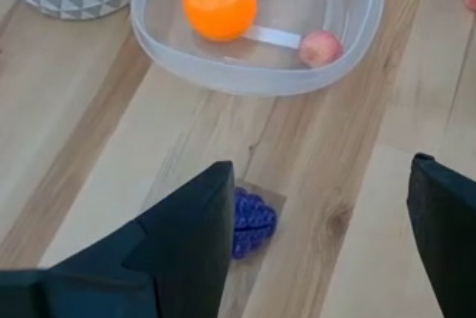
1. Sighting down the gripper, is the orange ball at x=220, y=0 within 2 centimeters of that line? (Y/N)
N.
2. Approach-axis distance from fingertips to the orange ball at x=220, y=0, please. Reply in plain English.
The orange ball at x=220, y=0 lies ahead of the gripper tips, along the gripper axis, by 22.6 centimeters.
